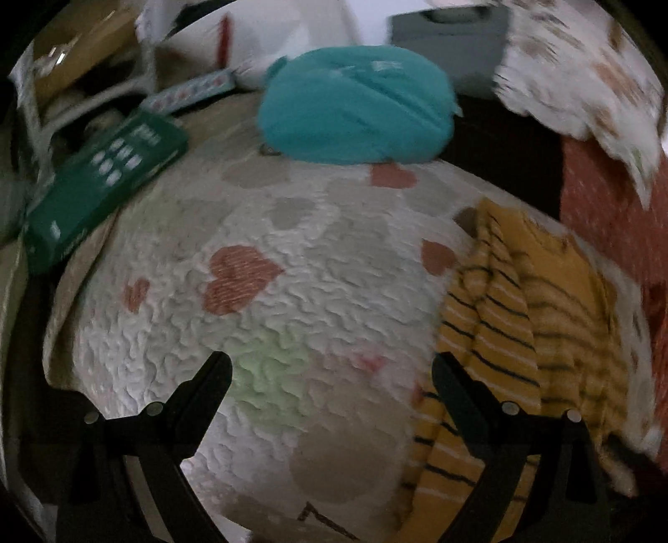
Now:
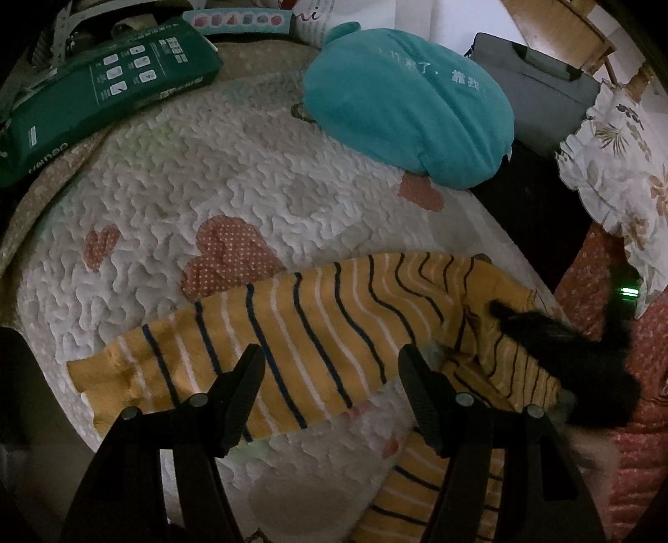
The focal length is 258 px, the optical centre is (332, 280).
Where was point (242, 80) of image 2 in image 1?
[210, 140]
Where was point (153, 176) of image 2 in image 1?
[164, 234]
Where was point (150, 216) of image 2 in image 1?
[171, 263]
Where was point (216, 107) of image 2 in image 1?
[197, 169]
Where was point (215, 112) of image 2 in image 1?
[198, 173]
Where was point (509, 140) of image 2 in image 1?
[451, 98]
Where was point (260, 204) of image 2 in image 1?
[253, 229]
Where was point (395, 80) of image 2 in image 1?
[328, 92]
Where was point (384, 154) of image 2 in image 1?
[346, 156]
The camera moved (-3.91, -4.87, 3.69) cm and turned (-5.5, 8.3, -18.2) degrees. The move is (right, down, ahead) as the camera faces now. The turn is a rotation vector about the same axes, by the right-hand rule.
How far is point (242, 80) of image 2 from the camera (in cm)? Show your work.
In image 1: (210, 140)
Lens distortion: too large to triangulate
Depth by eye: about 29.1 cm
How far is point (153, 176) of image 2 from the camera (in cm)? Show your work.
In image 1: (164, 234)
Lens distortion: too large to triangulate
Depth by eye: about 20.1 cm
